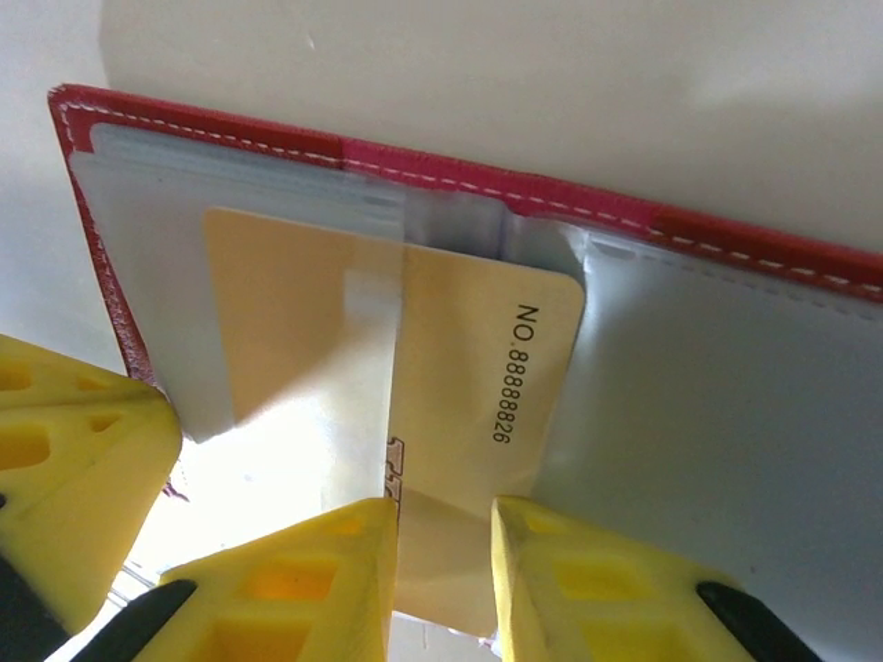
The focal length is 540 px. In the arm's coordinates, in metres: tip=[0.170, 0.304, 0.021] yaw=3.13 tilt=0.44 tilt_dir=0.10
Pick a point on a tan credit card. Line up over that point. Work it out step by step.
Tan credit card: at (489, 327)
Going straight down, the gripper lands at: (450, 519)
Offset right in the image ≈ 0.006 m
Offset up in the image ≈ 0.040 m
Image right, in the arm's axes = (cos(yaw), sin(yaw)) = (cos(3.13), sin(3.13)) = (-1.000, 0.012)
Image up, in the arm's axes = (-sin(yaw), cos(yaw)) = (-0.012, -1.000)
Move = offset right · image right + offset up · image up = 0.006 · (-1.000, 0.012) + 0.040 · (-0.012, -1.000) = (-0.006, -0.040) m
Goal = tip + move = (0.170, 0.304) + (-0.006, -0.040) = (0.164, 0.264) m
Distance to move = √((-0.006)² + (-0.040)²) = 0.040 m
Lined up before the move (within 0.02 m)? 0.040 ≥ 0.02, so no
